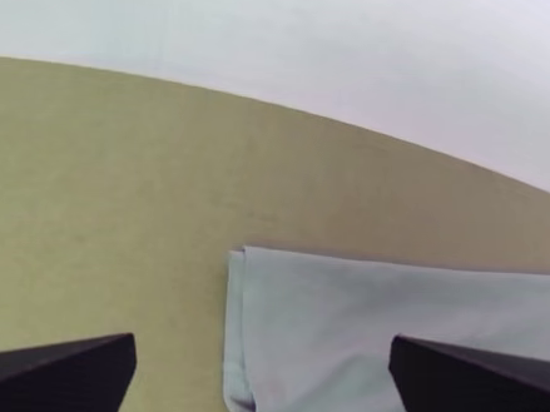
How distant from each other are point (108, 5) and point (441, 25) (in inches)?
12.45

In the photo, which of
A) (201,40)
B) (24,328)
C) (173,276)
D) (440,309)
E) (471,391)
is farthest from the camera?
(201,40)

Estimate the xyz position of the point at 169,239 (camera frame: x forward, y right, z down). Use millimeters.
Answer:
(311, -77, 24)

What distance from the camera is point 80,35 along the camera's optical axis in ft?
1.224

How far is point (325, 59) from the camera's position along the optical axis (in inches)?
16.23

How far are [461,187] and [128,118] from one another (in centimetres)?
35.7

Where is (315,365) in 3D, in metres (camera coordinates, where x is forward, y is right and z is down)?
(0.288, 0.028, 0.111)

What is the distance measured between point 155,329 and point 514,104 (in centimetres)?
45.0

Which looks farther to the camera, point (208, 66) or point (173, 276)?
point (208, 66)

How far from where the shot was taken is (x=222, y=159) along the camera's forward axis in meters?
0.371

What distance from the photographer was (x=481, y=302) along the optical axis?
371 mm

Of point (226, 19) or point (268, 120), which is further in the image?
point (268, 120)

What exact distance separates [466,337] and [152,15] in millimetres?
406

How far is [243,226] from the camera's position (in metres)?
0.339

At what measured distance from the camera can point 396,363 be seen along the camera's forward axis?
0.101 meters

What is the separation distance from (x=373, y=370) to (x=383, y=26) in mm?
306

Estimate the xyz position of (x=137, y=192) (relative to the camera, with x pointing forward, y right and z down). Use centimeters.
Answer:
(32.6, -10.7, -1.2)

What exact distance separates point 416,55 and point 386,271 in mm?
219

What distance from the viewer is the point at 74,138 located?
13.29 inches

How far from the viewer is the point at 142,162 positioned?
34.5 centimetres

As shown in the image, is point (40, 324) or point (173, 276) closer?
point (40, 324)

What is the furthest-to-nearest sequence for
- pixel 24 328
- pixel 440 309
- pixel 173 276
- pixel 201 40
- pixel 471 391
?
pixel 201 40 > pixel 440 309 > pixel 173 276 > pixel 24 328 > pixel 471 391

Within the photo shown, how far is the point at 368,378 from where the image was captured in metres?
0.293
